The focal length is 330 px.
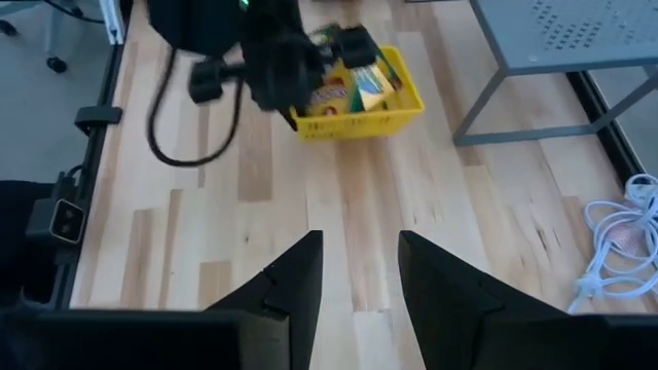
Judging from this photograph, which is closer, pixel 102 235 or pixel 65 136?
pixel 102 235

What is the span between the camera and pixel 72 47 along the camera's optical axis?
1.634 metres

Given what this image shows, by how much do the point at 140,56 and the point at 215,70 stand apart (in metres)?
0.313

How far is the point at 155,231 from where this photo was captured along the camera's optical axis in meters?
0.413

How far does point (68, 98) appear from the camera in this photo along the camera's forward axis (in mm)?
1509

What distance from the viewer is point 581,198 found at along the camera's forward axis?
456mm

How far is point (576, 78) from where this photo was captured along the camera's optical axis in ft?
1.763

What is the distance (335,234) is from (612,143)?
0.429m

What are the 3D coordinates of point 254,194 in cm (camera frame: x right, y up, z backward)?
(-9.9, -1.0, -44.0)

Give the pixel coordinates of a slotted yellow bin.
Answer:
[359, 103]

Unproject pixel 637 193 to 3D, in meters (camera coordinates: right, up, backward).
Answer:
(0.398, -0.009, -0.426)

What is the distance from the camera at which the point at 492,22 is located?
0.372 metres

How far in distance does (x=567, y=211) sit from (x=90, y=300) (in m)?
0.606

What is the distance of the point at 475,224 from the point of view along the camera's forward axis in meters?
0.435

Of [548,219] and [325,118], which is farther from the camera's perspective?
[548,219]

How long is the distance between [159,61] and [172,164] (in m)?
0.196

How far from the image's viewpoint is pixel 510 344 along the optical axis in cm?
5.0
